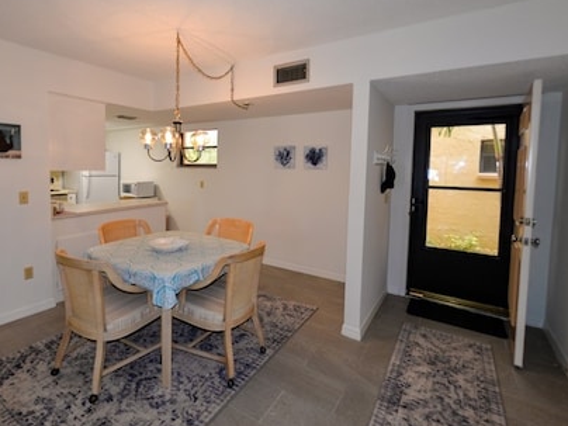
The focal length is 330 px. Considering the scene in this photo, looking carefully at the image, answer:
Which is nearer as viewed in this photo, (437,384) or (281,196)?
(437,384)

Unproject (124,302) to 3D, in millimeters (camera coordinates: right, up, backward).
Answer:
(-1127, -625, -2144)

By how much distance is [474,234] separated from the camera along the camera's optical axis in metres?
3.76

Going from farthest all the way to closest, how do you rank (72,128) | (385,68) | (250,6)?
1. (72,128)
2. (385,68)
3. (250,6)

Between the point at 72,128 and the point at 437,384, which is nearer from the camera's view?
the point at 437,384

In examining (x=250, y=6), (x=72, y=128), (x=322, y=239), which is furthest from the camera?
(x=322, y=239)

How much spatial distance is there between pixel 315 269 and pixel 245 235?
1.63 m

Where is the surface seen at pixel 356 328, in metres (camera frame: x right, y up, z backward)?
(0.57, -0.97, -2.91)

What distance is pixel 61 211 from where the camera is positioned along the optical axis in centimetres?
314

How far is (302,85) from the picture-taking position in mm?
2926

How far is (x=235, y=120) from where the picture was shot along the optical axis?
4.70m

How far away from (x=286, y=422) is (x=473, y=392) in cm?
126

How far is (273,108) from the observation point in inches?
153

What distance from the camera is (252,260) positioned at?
218 cm

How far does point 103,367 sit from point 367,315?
2246 millimetres

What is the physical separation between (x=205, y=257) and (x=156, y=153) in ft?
13.0

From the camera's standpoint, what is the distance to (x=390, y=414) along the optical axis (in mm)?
2066

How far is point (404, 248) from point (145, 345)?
2.91 metres

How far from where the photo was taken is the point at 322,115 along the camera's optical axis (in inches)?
165

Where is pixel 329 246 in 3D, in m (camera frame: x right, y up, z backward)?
(0.53, -0.42, -4.36)

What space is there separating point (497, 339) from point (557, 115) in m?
2.02

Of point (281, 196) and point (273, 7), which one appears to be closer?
point (273, 7)

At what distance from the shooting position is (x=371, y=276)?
325 cm
